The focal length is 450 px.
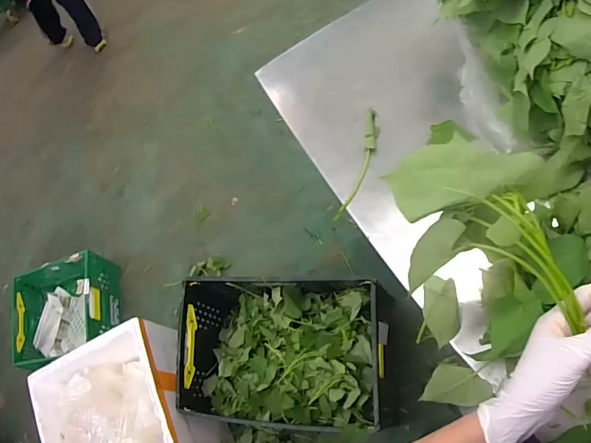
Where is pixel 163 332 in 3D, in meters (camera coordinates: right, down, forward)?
(-0.398, 0.308, 1.232)

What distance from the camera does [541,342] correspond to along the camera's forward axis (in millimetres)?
293

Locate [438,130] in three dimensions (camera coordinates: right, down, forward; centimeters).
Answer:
(20.2, -13.0, 60.9)

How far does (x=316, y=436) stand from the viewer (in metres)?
1.22

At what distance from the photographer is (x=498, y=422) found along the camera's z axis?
0.928 feet

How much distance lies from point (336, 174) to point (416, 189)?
33.0cm

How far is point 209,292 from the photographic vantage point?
1.35 meters

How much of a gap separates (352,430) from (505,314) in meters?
0.64

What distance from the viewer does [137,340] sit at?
3.770 ft

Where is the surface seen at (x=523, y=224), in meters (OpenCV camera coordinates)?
(0.164, 0.004, 0.296)

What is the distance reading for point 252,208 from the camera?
1637 mm

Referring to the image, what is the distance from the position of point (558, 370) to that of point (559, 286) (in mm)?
64

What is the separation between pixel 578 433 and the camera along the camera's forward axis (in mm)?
391

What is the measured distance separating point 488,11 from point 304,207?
3.796 ft

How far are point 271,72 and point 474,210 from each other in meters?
0.53

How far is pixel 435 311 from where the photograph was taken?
50.1 centimetres

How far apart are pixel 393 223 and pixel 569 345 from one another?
0.34m

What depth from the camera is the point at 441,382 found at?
0.49m
